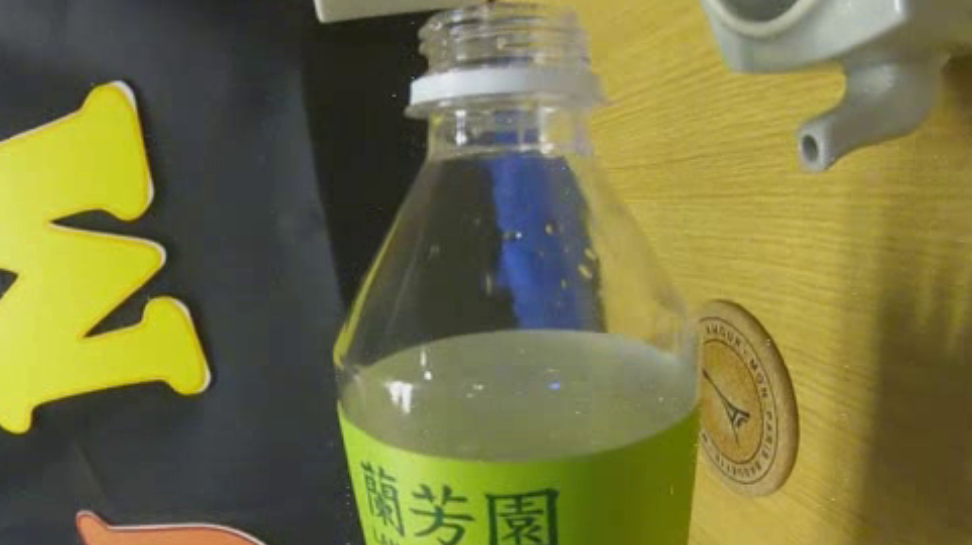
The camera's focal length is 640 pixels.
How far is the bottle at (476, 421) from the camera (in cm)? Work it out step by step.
Physical span ≈ 5.2 cm
Endpoints: (342, 421), (696, 421)
Apparent span = 696 - 342 = 354 px
Depth = focal length * physical span / apparent span = 640 * 5.2 / 354 = 9.4 cm
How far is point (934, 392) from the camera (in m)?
0.166
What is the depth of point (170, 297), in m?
0.534
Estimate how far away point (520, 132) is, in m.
0.092
